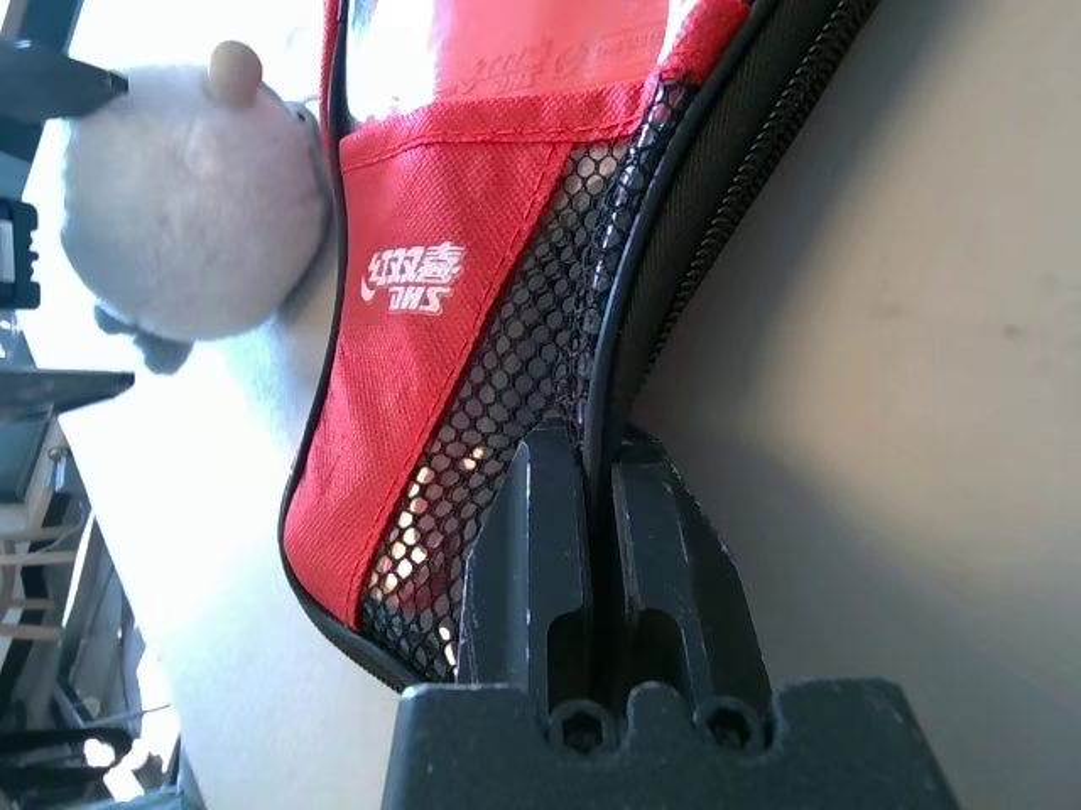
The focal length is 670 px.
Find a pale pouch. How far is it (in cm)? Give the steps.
Pixel: (186, 186)
Edges: (87, 286), (296, 113)
Size in the image = sqrt((296 - 87)^2 + (286 - 113)^2) = 271 px
Actual size: about 8.5 cm
Distance = focal length * actual size / size in the image = 670 * 8.5 / 271 = 21.0 cm
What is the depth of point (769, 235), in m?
0.115
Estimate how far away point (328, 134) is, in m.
0.211
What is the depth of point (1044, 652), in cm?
8.1
